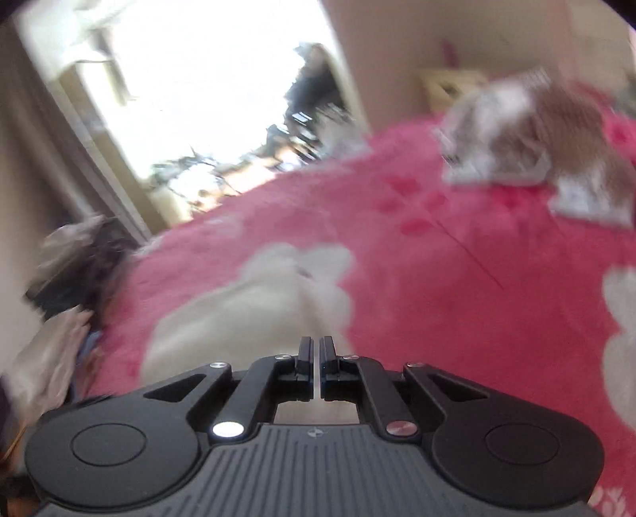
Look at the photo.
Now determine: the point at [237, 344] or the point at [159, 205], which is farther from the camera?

The point at [159, 205].

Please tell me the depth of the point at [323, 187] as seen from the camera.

2.0 feet.

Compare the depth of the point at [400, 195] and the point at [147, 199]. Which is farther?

The point at [147, 199].

